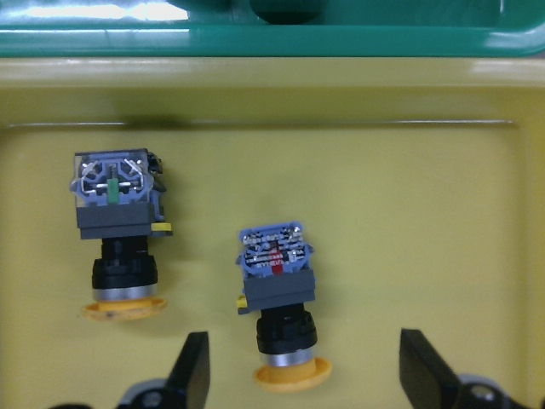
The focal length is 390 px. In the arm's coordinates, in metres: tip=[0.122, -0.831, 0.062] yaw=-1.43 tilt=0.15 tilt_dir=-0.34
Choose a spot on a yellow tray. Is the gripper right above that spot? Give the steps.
Yellow tray: at (407, 162)
Spot straight below the gripper: (297, 334)
Offset right in the picture ≈ 0.064 m
Offset up in the picture ≈ 0.083 m
Picture right, in the arm's axes = (cos(yaw), sin(yaw)) = (cos(-1.43), sin(-1.43)) = (0.140, -0.990)
Picture up, in the arm's axes = (-sin(yaw), cos(yaw)) = (0.990, 0.140)
Move = offset right · picture right + offset up · picture up = 0.064 · (0.140, -0.990) + 0.083 · (0.990, 0.140) = (0.091, -0.052) m
Goal = tip + move = (0.122, -0.831) + (0.091, -0.052) = (0.213, -0.883) m
Length of the move = √(0.091² + (-0.052)²) = 0.105 m
Lined up (within 0.02 m)? 0.105 ≥ 0.02, so no
